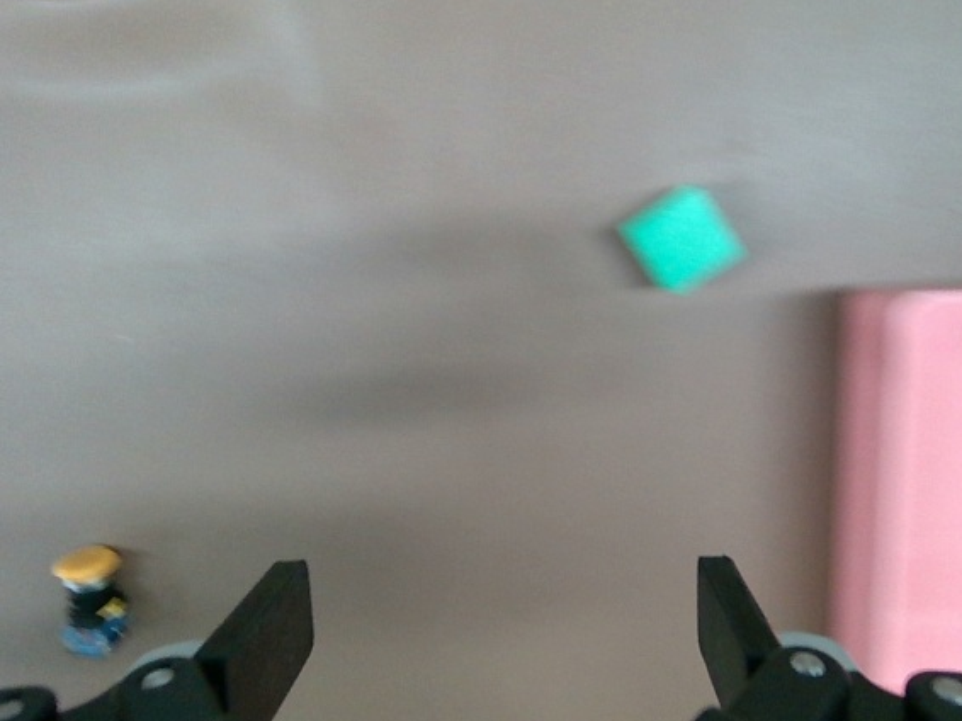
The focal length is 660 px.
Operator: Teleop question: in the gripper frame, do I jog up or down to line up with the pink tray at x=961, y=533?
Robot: down
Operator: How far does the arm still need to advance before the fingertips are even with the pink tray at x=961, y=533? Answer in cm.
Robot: roughly 28.0 cm
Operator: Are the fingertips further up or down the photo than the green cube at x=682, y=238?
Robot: down
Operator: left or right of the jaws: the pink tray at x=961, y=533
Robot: right
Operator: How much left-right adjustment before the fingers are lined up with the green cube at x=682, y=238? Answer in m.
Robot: 0.092 m to the right
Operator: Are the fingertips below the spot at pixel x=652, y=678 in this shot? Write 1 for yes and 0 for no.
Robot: 0
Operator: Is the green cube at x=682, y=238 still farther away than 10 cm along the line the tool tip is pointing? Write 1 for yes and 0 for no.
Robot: 1
